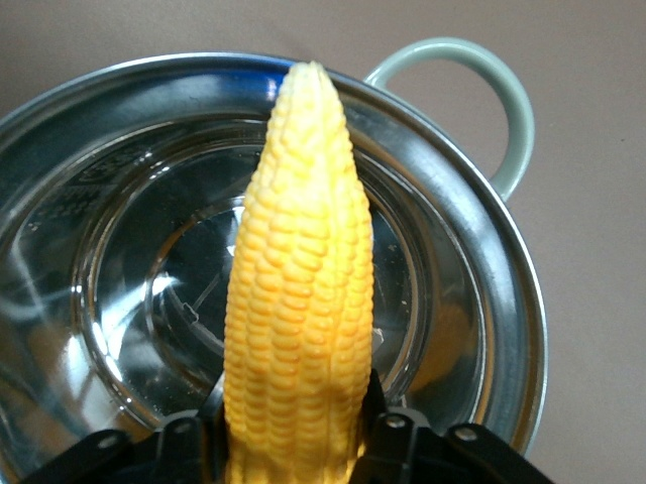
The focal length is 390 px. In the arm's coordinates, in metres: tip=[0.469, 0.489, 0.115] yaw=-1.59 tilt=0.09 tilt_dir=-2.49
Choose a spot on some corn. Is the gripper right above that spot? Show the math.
Corn: at (297, 304)
Going straight down, the gripper lands at: (299, 385)
Error right in the image ≈ 0.000 m
Error up in the image ≈ 0.051 m
Image right, in the arm's axes = (cos(yaw), sin(yaw)) = (cos(-1.59), sin(-1.59)) = (-0.019, -1.000)
Image up, in the arm's axes = (-sin(yaw), cos(yaw)) = (1.000, -0.019)
Move = error right * image right + error up * image up = 0.000 * (-0.019, -1.000) + 0.051 * (1.000, -0.019) = (0.051, -0.001) m
New position = tip + move = (0.469, 0.489) + (0.051, -0.001) = (0.520, 0.488) m
Distance to move = sqrt(0.051^2 + (-0.001)^2) = 0.051 m
Lined up (within 0.02 m)? 0.051 >= 0.02, so no
